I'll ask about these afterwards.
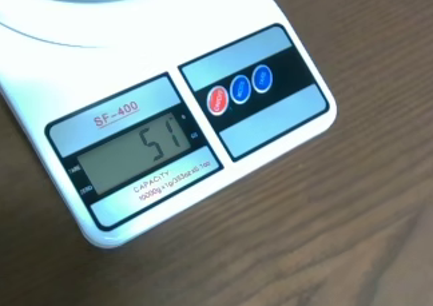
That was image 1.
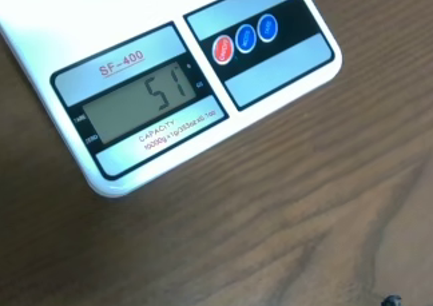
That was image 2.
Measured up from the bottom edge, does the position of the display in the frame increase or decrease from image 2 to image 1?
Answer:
decrease
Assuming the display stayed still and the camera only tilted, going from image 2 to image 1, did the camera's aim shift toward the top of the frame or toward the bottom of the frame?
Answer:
toward the top of the frame
